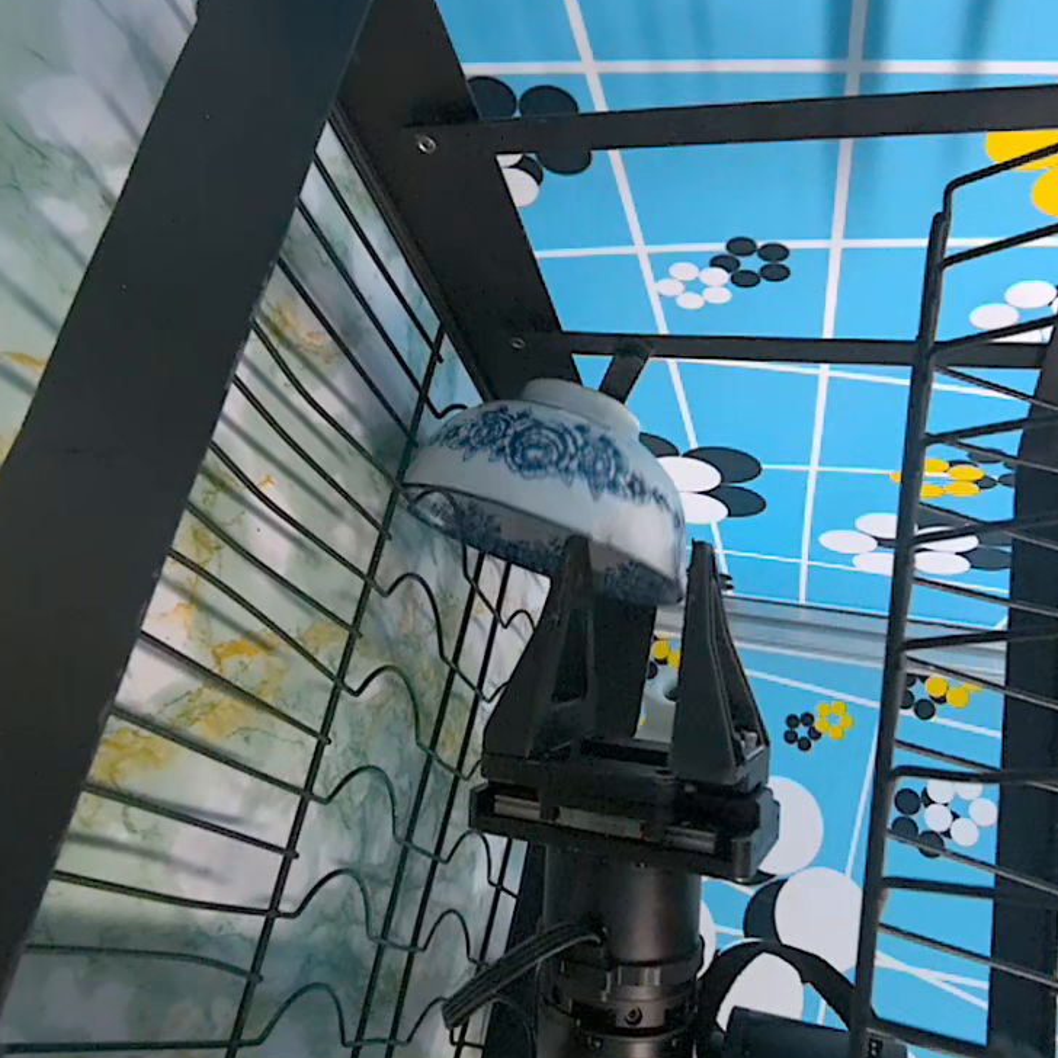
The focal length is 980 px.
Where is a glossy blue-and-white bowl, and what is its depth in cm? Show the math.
Location: (547, 474)
Opposite edges: (425, 434), (686, 521)
Size in the image = sqrt((686 - 425)**2 + (521 - 434)**2) = 275 px
Actual size ~ 10.2 cm
Distance = focal length * actual size / size in the image = 980 * 10.2 / 275 = 36.3 cm
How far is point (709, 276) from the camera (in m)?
0.467
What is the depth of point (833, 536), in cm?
73.5
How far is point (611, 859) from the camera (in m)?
0.326
